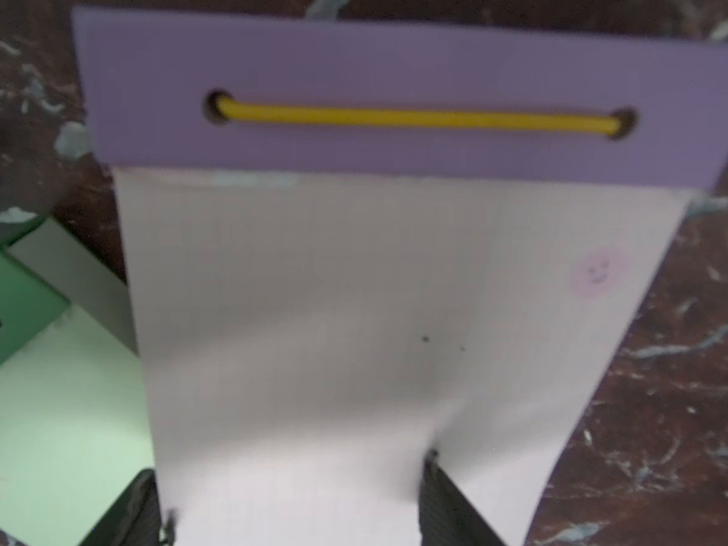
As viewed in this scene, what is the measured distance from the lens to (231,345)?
79mm

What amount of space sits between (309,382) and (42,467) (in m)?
0.086

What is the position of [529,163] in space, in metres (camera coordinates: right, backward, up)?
(0.024, -0.068, 0.016)

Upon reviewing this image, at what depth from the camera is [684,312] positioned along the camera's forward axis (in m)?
0.107

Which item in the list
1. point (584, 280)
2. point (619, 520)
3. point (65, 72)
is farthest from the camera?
point (619, 520)

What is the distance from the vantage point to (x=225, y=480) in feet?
0.310

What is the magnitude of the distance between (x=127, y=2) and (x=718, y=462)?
0.179m

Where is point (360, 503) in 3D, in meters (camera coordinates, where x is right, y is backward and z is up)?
(-0.002, -0.107, -0.053)

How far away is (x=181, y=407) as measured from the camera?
83 millimetres

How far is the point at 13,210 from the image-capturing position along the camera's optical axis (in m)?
0.082

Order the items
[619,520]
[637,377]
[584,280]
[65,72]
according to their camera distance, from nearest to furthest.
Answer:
[65,72] < [584,280] < [637,377] < [619,520]

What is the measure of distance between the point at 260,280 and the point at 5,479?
10.7cm

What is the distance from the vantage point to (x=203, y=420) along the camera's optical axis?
0.086 metres

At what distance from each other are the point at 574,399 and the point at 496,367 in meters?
0.030

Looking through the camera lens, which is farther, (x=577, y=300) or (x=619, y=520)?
(x=619, y=520)

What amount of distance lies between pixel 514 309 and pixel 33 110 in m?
0.105

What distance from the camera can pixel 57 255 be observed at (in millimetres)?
77

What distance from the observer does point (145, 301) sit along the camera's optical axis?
0.071 meters

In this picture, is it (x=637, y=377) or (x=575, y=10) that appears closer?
(x=575, y=10)

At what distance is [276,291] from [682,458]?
0.125 meters

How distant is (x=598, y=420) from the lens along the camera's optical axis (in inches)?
4.91

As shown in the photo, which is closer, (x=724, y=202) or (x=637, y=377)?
(x=724, y=202)

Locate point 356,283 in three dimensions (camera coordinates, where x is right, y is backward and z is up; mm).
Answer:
(-2, -78, -2)
